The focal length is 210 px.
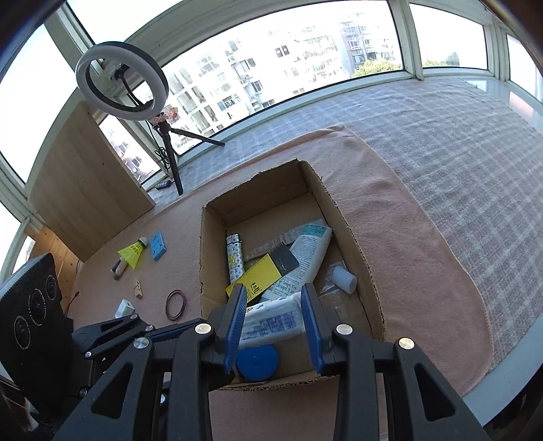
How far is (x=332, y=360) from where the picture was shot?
0.066m

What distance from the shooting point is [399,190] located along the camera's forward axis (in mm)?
259

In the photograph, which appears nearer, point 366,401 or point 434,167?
point 366,401

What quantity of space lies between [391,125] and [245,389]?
505mm

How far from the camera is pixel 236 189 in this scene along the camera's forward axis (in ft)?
0.992

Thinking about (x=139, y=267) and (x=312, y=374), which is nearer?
(x=312, y=374)

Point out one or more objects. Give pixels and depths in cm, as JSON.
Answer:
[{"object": "yellow shuttlecock", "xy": [132, 254], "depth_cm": 40.2}, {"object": "small white cap", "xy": [344, 278], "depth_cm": 20.7}, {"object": "white Vinda tissue pack", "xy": [272, 319], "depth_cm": 13.1}, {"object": "white-and-blue tube", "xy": [305, 261], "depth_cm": 23.0}, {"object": "patterned lighter", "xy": [235, 258], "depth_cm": 29.0}, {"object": "wooden clothespin", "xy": [138, 288], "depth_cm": 36.6}]

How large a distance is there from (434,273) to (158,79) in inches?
20.18

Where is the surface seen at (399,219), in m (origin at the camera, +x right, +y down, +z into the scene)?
(0.167, -0.021, 0.240)

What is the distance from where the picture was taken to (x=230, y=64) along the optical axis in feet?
1.414

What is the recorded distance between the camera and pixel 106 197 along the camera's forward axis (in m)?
0.486

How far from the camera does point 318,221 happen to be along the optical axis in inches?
11.15

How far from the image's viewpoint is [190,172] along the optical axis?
0.553 metres

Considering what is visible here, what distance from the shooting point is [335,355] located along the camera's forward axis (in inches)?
2.70

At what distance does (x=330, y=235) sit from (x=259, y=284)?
0.339 ft

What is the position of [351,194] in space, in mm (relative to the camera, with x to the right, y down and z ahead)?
(117, -60, 291)

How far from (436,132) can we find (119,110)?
72.5cm

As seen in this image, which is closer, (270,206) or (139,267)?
(270,206)
